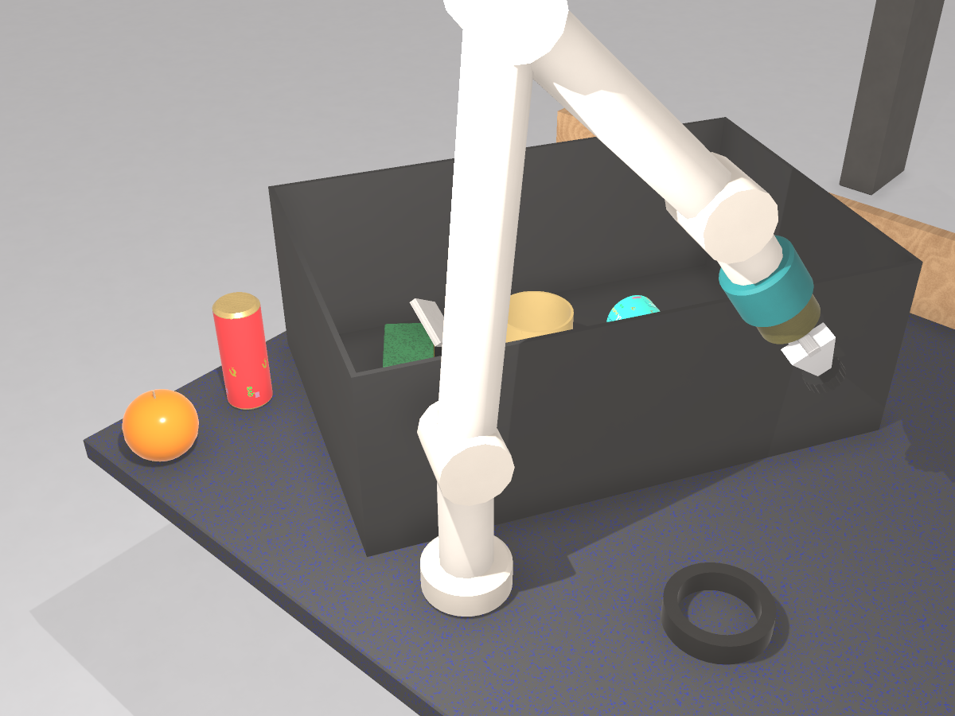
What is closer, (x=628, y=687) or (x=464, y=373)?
(x=464, y=373)

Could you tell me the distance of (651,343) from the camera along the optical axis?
3.483 feet

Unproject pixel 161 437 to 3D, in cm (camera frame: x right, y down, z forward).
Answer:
(-33.6, 8.4, 116.8)

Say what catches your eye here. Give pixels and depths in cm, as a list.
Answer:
- tile (430, 319): 133.1 cm

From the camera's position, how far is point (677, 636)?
991mm

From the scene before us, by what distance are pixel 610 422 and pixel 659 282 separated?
461 mm

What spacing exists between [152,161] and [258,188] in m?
0.428

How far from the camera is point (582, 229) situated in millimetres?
1450

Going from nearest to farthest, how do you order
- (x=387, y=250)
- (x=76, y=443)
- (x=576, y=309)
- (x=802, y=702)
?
(x=802, y=702) → (x=387, y=250) → (x=576, y=309) → (x=76, y=443)

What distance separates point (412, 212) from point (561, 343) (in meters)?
0.399

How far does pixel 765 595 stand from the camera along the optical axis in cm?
101.5

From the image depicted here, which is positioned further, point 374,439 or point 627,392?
point 627,392

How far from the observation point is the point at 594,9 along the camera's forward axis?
481.2cm

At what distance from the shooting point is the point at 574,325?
1.426 meters

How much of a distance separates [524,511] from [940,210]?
2.564 meters

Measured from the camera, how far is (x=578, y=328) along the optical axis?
1027 mm

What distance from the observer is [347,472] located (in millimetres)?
1108

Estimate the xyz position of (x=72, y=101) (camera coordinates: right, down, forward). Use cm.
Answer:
(-146.1, -92.7, 397.3)
